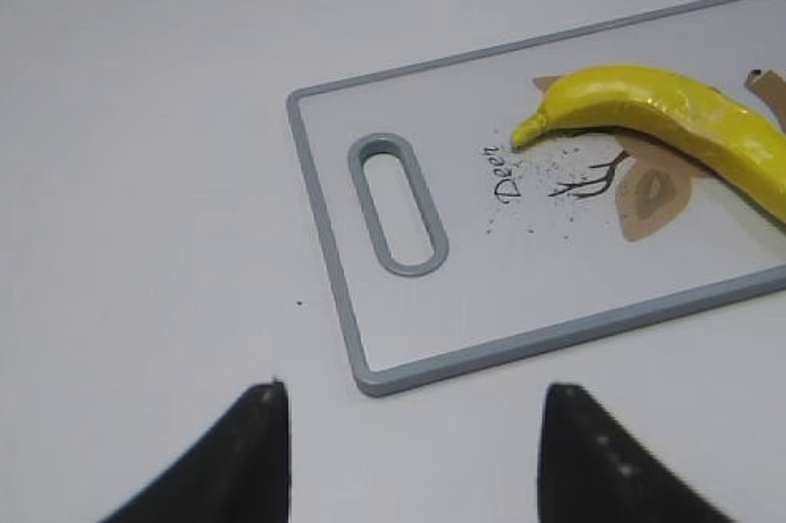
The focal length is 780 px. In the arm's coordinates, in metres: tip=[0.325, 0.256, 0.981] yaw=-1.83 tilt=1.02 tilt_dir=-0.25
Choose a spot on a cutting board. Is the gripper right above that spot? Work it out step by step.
Cutting board: pixel (365, 308)
Going straight down, the gripper lands: below the picture
Gap right in the picture: about -0.025 m
Gap up in the picture: about 0.168 m
Picture right, in the arm's axes = (cos(yaw), sin(yaw)) = (cos(-1.83), sin(-1.83)) = (-0.256, -0.967)
Picture up, in the arm's axes = (-sin(yaw), cos(yaw)) = (0.967, -0.256)
Move = gap right * picture right + gap up * picture up = -0.025 * (-0.256, -0.967) + 0.168 * (0.967, -0.256) = (0.169, -0.019) m
New position = tip + move = (0.325, 0.256) + (0.169, -0.019) = (0.494, 0.237) m
Length of the move = sqrt(0.169^2 + (-0.019)^2) = 0.170 m
Lined up (within 0.02 m)? 0.170 >= 0.02, so no
